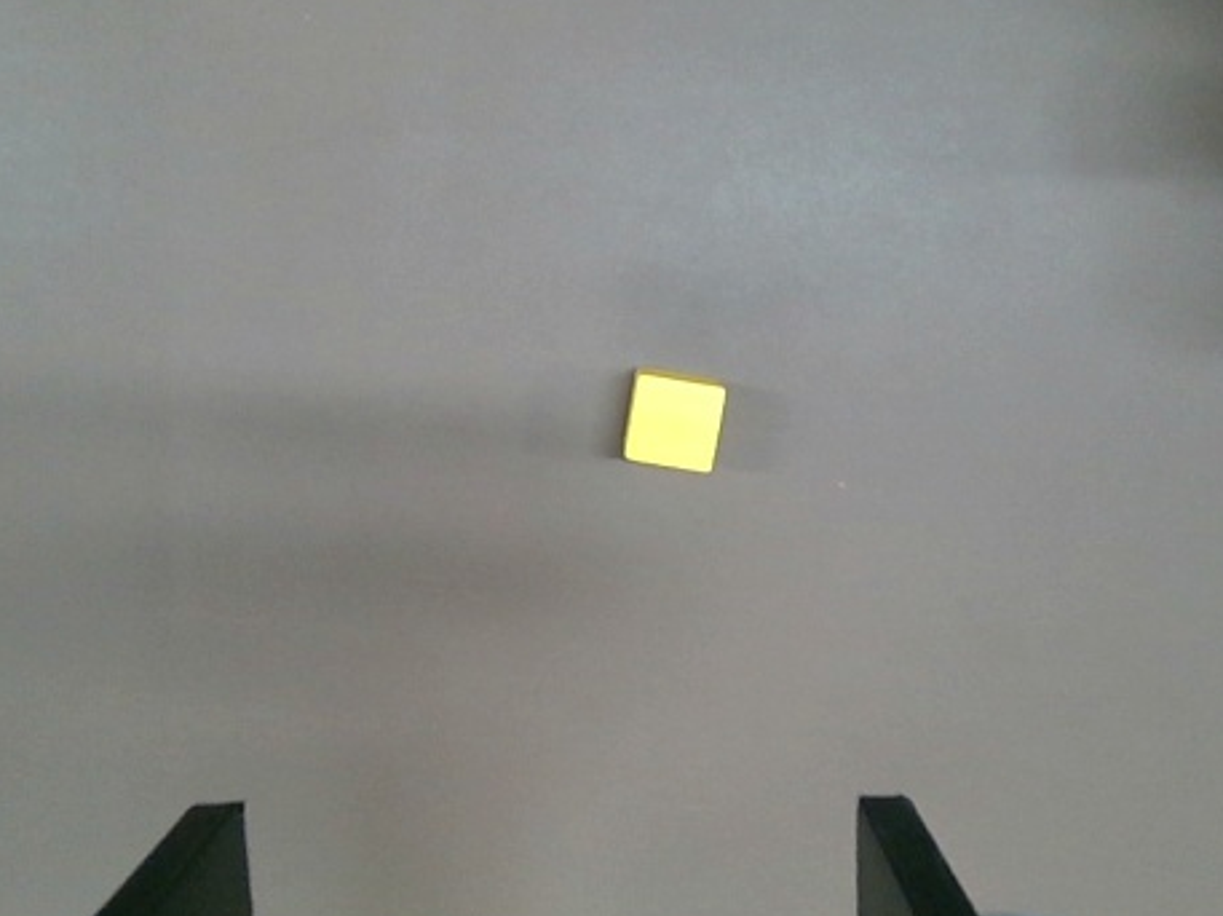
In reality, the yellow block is 5.7 cm wide.
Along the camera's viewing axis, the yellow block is 58.0 cm out.
